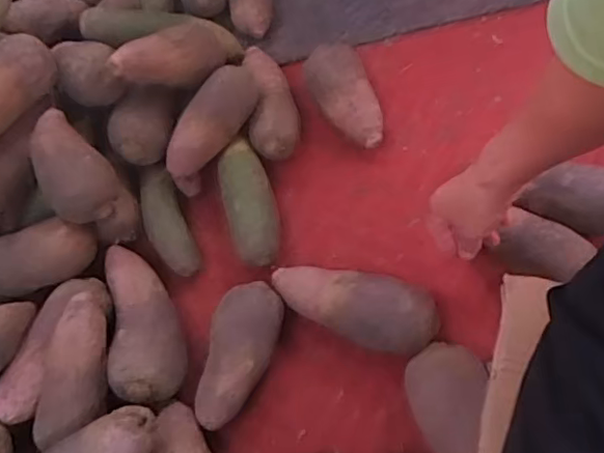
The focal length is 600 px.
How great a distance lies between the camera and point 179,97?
75.1cm

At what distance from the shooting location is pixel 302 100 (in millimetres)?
774

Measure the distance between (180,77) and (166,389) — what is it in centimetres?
34.9

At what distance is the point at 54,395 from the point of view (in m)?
0.585

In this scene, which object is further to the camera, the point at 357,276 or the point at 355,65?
the point at 355,65

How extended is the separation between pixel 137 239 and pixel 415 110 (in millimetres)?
394

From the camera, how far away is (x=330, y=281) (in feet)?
2.063

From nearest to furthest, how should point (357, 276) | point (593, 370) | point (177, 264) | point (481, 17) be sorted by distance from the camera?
point (593, 370) < point (357, 276) < point (177, 264) < point (481, 17)

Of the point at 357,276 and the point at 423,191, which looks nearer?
the point at 357,276

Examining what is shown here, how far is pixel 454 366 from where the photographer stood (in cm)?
56.6

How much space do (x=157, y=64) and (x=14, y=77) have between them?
0.149 m

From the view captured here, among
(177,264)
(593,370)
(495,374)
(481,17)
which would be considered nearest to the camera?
(593,370)

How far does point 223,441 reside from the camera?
62.0 centimetres

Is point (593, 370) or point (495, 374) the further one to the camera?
point (495, 374)

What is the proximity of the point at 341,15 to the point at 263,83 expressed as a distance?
210 millimetres

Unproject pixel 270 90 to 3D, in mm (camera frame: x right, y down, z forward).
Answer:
(-39, -167, 732)

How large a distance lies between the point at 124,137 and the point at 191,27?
15.8 centimetres

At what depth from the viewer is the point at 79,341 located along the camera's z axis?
588 millimetres

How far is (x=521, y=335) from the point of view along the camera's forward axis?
441mm

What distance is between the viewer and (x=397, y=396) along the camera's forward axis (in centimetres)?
64.1

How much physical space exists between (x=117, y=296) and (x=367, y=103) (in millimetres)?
376

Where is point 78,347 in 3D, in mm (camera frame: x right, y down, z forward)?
(-222, 120, 588)

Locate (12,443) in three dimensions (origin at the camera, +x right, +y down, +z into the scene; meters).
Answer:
(-0.298, 0.224, 0.611)
